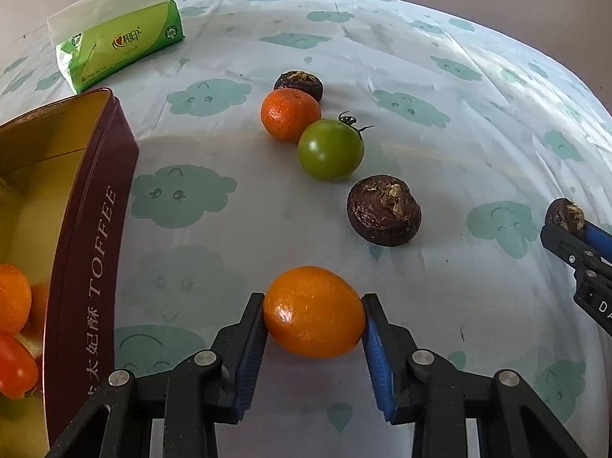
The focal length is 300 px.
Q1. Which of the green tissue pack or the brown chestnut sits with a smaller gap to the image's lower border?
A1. The brown chestnut.

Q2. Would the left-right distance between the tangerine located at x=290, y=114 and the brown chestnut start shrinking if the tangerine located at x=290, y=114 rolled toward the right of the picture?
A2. Yes.

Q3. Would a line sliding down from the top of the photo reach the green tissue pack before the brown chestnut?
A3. Yes.

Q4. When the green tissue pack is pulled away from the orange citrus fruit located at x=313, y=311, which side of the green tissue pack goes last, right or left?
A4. Right.

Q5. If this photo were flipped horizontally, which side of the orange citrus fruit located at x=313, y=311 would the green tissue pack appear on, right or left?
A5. Right.

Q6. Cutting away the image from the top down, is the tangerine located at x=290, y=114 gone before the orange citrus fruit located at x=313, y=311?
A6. Yes.

